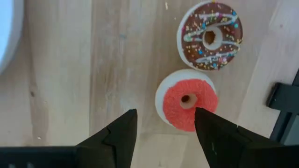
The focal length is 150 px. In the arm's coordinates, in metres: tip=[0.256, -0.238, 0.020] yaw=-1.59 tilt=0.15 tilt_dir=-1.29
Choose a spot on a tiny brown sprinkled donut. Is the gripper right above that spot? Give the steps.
Tiny brown sprinkled donut: at (212, 36)
Going straight down, the gripper lands at: (161, 105)
Error right in the image: about 0.042 m
Error up in the image: about 0.052 m
Image right, in the arm's axes = (cos(yaw), sin(yaw)) = (cos(-1.59), sin(-1.59)) = (-0.019, -1.000)
Image up, in the arm's axes = (-sin(yaw), cos(yaw)) = (1.000, -0.019)
Move = error right * image right + error up * image up = 0.042 * (-0.019, -1.000) + 0.052 * (1.000, -0.019) = (0.051, -0.043) m
Target = tip + move = (0.256, -0.238) + (0.051, -0.043) = (0.307, -0.281) m
Length of the move = sqrt(0.051^2 + (-0.043)^2) = 0.067 m
Lined up (within 0.02 m)? 0.067 >= 0.02, so no
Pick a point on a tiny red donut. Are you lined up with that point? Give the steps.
Tiny red donut: at (187, 98)
Going straight down, the gripper lands at: (161, 105)
Error right in the image: about 0.022 m
Error up in the image: about 0.002 m
Image right, in the arm's axes = (cos(yaw), sin(yaw)) = (cos(-1.59), sin(-1.59)) = (-0.019, -1.000)
Image up, in the arm's axes = (-sin(yaw), cos(yaw)) = (1.000, -0.019)
Move = error right * image right + error up * image up = 0.022 * (-0.019, -1.000) + 0.002 * (1.000, -0.019) = (0.002, -0.022) m
Target = tip + move = (0.256, -0.238) + (0.002, -0.022) = (0.258, -0.260) m
Length of the move = sqrt(0.002^2 + (-0.022)^2) = 0.022 m
Lined up (within 0.02 m)? 0.022 >= 0.02, so no
